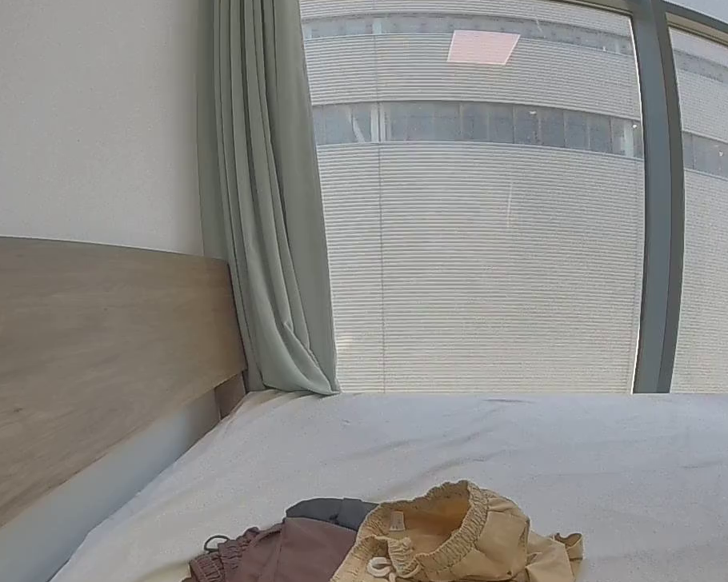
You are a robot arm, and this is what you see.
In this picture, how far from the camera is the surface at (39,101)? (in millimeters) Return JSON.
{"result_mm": 640}
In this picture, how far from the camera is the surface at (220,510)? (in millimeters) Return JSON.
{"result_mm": 594}
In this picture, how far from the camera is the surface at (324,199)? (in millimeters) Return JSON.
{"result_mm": 1560}
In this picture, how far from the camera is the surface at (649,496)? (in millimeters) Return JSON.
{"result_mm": 609}
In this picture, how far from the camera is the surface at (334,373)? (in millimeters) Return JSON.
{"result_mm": 1461}
